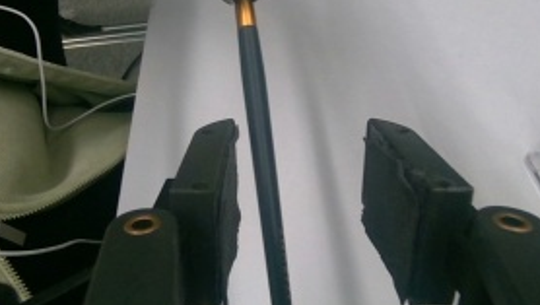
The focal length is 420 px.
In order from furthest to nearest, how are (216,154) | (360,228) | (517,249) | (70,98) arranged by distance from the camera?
(70,98) > (360,228) > (216,154) > (517,249)

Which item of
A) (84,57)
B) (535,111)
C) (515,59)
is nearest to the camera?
(535,111)

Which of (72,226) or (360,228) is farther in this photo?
(72,226)

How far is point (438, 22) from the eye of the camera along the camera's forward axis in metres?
0.30

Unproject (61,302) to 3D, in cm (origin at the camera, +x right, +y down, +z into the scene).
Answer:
(-3.1, 2.2, 6.3)

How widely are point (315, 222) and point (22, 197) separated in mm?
177

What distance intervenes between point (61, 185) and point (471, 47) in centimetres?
29.3

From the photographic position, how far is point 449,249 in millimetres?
78

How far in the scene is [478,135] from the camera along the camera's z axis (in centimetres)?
24.7

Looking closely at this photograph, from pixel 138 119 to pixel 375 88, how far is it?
0.508 ft

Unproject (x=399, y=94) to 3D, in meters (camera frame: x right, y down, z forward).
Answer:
(0.082, -0.038, 0.269)

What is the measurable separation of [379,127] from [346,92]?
180 millimetres

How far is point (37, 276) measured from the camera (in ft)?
0.77

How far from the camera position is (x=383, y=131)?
0.10 m

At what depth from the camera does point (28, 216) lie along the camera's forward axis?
0.835ft

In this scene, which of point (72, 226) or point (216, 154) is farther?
point (72, 226)

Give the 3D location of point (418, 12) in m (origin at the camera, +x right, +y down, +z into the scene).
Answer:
(0.112, -0.106, 0.313)

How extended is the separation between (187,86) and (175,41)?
0.161ft

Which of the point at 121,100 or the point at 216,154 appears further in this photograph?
the point at 121,100

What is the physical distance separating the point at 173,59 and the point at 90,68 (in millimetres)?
1003

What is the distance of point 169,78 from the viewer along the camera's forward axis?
291 mm

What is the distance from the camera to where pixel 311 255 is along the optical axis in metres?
0.21

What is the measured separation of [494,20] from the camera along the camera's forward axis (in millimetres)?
303
